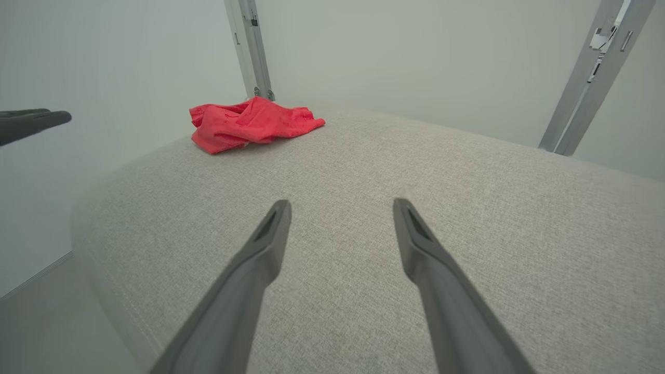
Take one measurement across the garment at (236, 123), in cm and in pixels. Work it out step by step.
Actual size ≈ 19.0 cm
Edges: (194, 132), (308, 109)
Apparent size = √((308 - 194)² + (132 - 109)²) = 116 px
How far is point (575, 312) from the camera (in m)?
0.178
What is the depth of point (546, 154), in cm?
36.9
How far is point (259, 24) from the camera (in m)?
0.954
